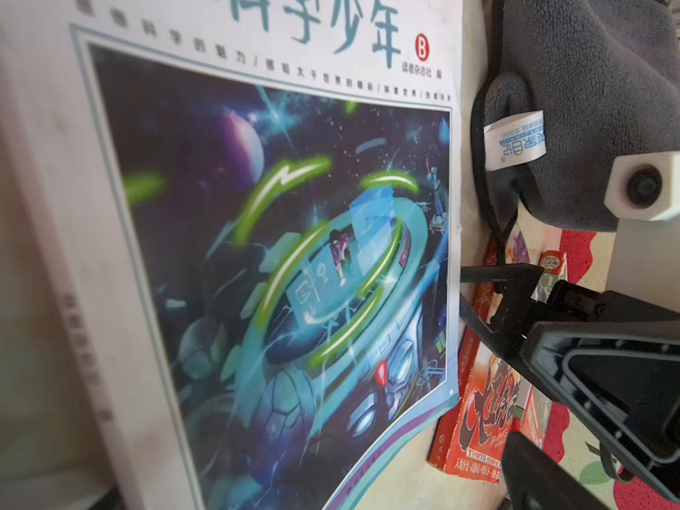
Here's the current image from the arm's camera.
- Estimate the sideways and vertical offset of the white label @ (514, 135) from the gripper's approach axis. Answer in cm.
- 10.7 cm right, then 6.5 cm up
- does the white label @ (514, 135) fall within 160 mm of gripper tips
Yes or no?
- no
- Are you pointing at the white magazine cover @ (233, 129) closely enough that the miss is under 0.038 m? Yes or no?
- no
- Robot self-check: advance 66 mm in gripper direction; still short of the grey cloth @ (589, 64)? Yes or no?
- yes
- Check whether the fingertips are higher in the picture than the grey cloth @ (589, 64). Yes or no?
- no
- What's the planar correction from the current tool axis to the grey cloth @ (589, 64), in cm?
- 14.4 cm right, then 10.3 cm up
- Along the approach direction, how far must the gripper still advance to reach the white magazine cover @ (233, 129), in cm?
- 2.5 cm
